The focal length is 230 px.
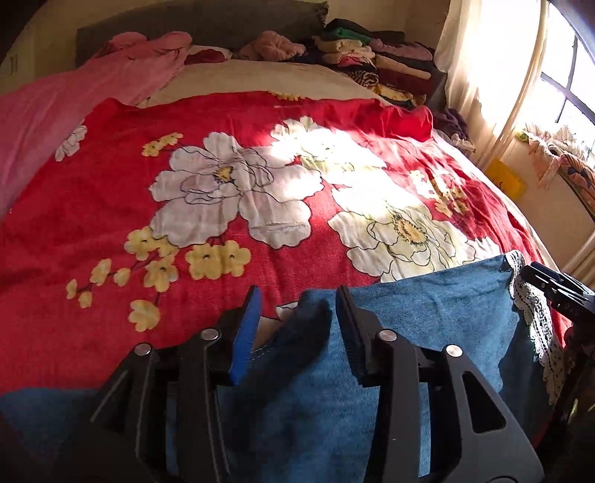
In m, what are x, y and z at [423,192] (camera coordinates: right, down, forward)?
(0.174, -0.062, 0.279)

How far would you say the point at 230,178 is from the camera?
0.660 ft

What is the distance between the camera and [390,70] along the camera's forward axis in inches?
48.45

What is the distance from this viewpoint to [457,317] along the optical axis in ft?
0.433

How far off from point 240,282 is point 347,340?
8.0 cm

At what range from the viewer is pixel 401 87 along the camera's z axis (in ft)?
4.291

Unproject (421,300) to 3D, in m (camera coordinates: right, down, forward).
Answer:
(0.087, 0.044, 0.139)

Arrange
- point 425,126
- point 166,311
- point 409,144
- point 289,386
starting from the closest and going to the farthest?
1. point 289,386
2. point 166,311
3. point 409,144
4. point 425,126

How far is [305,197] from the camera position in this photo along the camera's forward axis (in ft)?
0.658

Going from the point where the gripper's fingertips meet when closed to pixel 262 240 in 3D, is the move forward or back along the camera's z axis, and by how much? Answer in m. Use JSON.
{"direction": "forward", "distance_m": 0.033}

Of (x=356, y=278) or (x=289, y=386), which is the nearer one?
(x=289, y=386)

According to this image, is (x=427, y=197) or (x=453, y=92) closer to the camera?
(x=427, y=197)

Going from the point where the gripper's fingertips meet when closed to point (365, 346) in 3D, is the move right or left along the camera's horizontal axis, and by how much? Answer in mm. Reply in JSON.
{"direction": "right", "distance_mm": 24}

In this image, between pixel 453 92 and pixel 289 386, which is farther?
pixel 453 92

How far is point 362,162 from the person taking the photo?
0.903 feet

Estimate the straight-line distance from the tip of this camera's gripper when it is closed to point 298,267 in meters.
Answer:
0.028

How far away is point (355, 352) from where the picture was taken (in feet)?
0.242

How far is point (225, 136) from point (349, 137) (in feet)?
0.607

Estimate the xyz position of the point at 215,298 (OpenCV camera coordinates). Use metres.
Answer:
(-0.050, 0.037, 0.131)

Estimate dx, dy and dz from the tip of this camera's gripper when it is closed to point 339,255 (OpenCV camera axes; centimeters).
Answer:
(3.2, -2.1, 3.7)

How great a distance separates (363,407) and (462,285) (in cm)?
12.9

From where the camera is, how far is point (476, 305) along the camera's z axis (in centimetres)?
13.9

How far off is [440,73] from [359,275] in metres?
2.009

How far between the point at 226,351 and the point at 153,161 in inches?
8.27

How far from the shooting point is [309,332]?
4.36 inches

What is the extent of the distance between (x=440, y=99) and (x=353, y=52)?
788 mm

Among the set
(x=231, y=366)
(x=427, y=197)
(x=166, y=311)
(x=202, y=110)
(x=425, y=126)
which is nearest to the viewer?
(x=231, y=366)
